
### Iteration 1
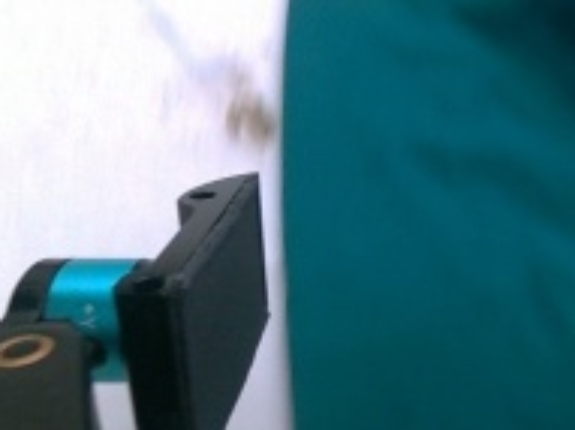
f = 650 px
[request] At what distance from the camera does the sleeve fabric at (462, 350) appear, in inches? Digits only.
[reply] 5.5

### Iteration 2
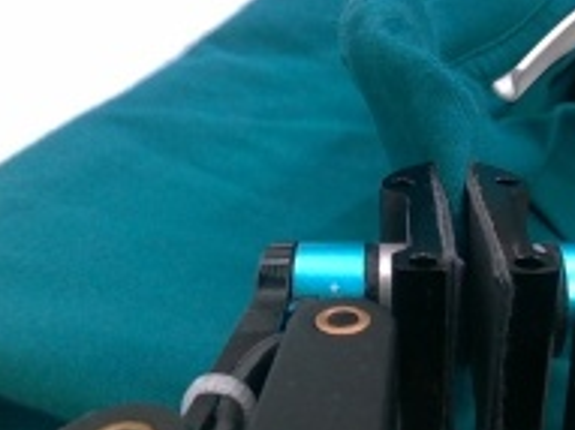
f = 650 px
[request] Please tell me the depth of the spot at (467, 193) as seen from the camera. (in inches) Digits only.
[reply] 4.0
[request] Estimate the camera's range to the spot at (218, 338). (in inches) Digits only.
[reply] 6.4

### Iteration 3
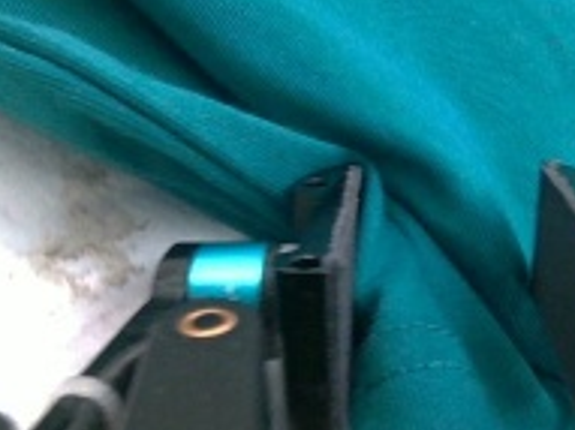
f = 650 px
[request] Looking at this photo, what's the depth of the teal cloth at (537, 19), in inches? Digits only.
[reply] 6.2
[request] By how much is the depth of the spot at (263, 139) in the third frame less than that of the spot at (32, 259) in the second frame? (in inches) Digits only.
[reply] 2.9
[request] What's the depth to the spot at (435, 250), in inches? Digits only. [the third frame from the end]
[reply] 6.1
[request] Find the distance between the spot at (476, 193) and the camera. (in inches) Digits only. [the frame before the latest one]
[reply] 3.9
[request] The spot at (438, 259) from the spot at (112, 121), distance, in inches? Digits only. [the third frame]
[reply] 2.1
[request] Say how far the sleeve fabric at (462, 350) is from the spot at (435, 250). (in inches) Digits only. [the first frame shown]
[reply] 1.0
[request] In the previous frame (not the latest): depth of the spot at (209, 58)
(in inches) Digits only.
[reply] 8.9
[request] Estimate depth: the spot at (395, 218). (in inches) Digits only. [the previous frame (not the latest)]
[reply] 4.0
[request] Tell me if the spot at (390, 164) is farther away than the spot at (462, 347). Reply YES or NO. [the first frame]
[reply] YES
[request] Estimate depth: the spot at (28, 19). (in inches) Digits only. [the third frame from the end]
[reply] 8.1
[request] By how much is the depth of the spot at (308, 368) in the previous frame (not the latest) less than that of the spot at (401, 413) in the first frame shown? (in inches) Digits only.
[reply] 2.5
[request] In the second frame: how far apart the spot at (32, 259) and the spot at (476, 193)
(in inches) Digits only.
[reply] 4.7
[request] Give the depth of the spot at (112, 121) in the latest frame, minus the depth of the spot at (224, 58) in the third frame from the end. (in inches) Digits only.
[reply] -4.0
